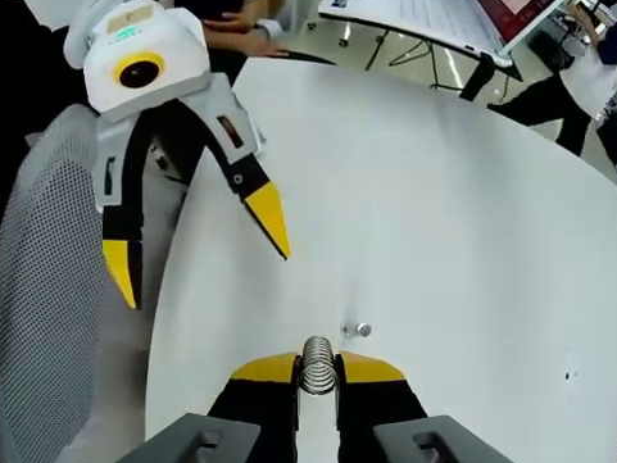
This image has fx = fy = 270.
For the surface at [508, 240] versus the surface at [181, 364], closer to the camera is the surface at [181, 364].
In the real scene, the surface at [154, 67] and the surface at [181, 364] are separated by 25.4 cm, point to point.
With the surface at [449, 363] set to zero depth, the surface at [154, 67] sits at -13.9 cm.
